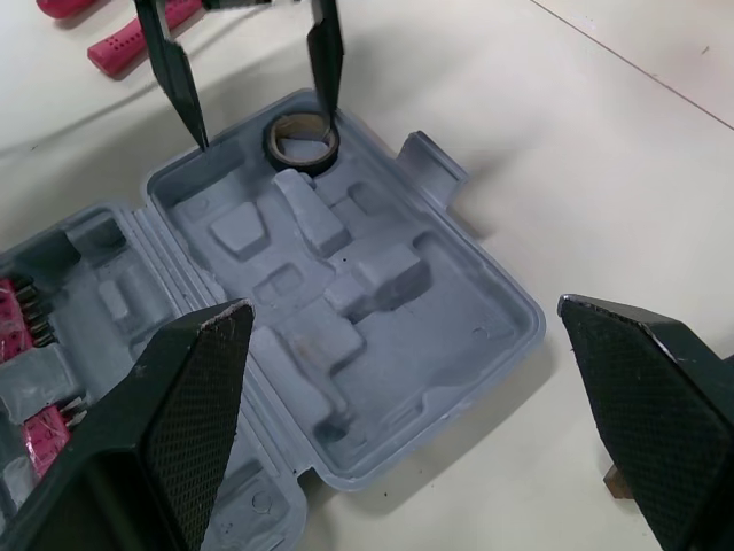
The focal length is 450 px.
Prompt: Which of the point at (221, 406) and the point at (281, 437) is the camera farther from? Use a full sentence.
Response: Comparing the point at (281, 437) and the point at (221, 406), the more distant object is the point at (281, 437).

Prompt: closest to cam between the point at (171, 226) and the point at (574, 308)? Use a full sentence.
Response: Depth-wise, of the point at (171, 226) and the point at (574, 308), the nearer is the point at (574, 308).

Prompt: Camera-to-point at (283, 367) range in millimetres? Use a full sentence.
Response: Measured from the camera, the point at (283, 367) is 217 millimeters away.

Prompt: Less than 200 millimeters between the lens and the point at (275, 238)?
Response: No.

Prompt: How far does the camera sit from the point at (169, 234) in millimetres? Use a full sentence.
Response: The camera depth at the point at (169, 234) is 235 millimeters.

